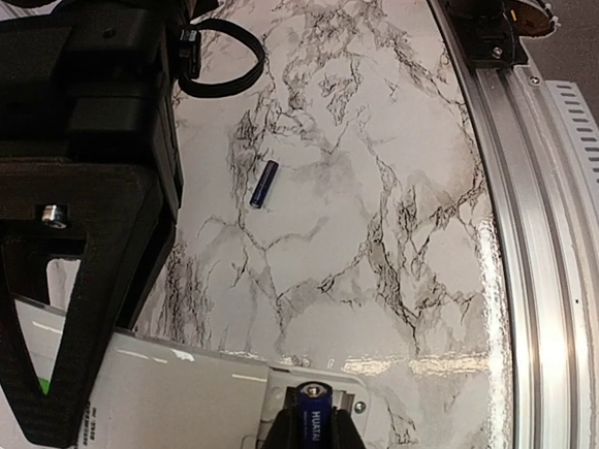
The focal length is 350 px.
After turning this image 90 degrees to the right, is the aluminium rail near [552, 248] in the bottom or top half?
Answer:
bottom
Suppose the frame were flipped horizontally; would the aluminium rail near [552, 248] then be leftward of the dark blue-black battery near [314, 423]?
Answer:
yes
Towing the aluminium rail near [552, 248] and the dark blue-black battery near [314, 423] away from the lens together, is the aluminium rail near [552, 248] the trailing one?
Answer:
no
